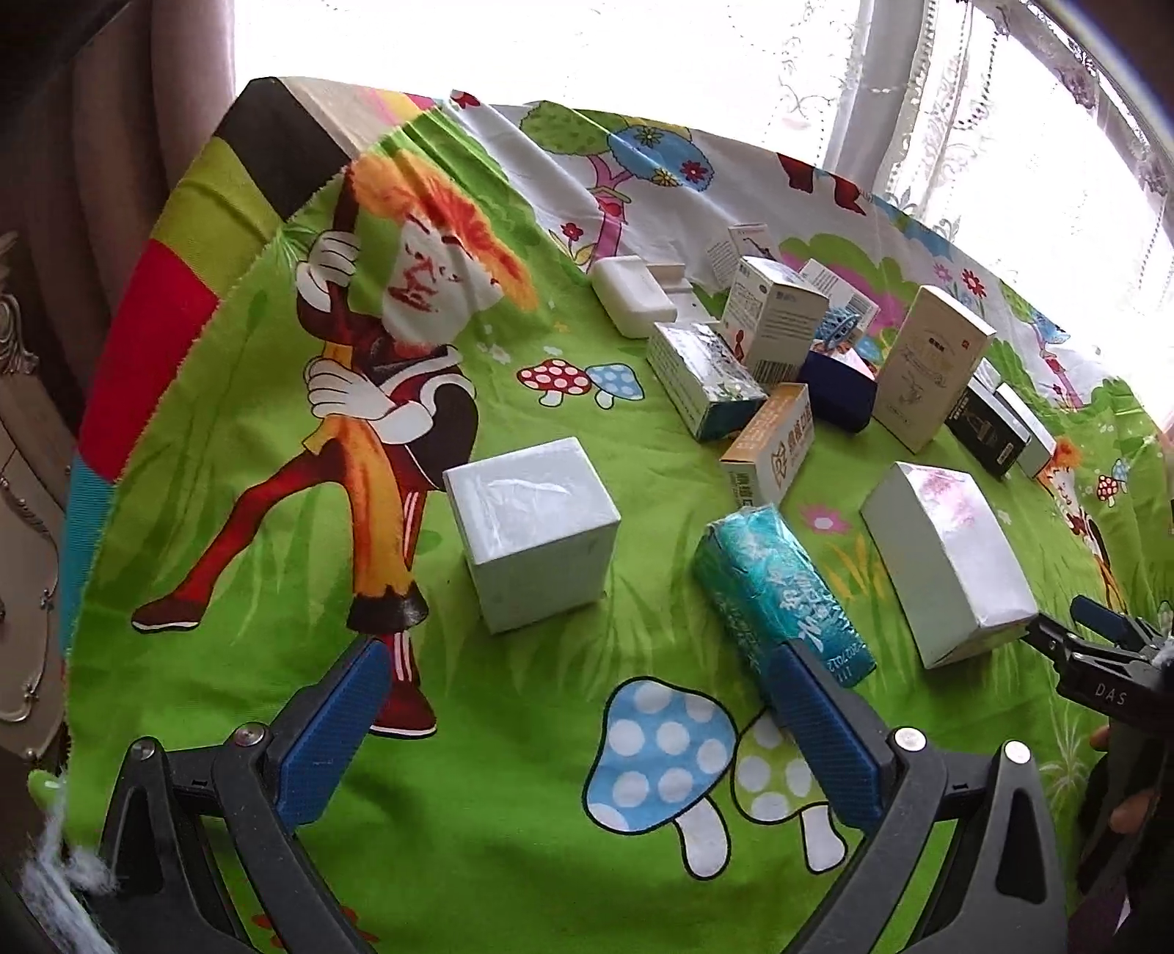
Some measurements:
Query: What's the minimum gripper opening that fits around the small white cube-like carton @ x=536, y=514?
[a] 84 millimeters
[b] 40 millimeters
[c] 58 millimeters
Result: b
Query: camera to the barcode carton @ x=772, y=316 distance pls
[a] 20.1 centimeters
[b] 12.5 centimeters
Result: a
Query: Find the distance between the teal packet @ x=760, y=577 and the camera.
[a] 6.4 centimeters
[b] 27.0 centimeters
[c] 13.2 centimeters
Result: c
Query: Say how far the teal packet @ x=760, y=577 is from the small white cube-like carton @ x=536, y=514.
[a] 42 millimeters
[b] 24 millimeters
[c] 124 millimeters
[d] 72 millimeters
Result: d
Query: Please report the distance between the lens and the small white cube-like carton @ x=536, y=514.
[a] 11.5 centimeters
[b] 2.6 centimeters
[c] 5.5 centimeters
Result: a
